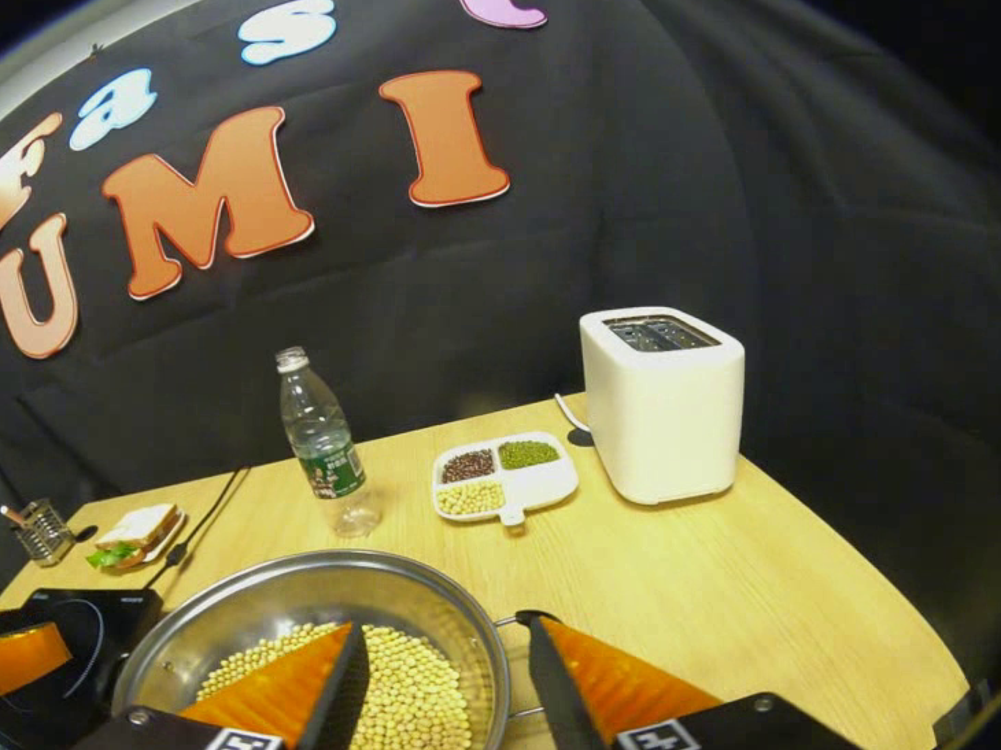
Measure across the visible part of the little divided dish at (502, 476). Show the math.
True size ≈ 15.9 cm
Opposite edges: (432, 497), (573, 467)
Size in the image = √((573 - 432)² + (497 - 467)²) = 144 px
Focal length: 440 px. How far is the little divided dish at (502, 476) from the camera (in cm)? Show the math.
Distance from the camera = focal length × true size / size in the image = 440 × 15.9 / 144 = 48.6 cm
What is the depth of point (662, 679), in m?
0.09
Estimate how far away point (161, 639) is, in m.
0.25
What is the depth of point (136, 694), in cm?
19.9
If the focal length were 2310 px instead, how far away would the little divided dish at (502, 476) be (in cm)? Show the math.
Distance from the camera = focal length × true size / size in the image = 2310 × 15.9 / 144 = 255.1 cm
